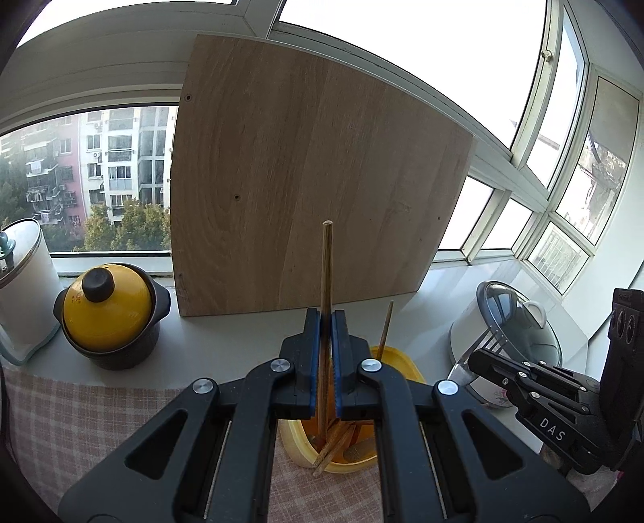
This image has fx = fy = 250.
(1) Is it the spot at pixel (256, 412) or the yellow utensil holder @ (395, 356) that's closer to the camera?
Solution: The spot at pixel (256, 412).
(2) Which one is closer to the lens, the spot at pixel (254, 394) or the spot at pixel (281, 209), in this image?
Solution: The spot at pixel (254, 394).
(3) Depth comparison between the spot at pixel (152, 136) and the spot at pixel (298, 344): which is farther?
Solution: The spot at pixel (152, 136).
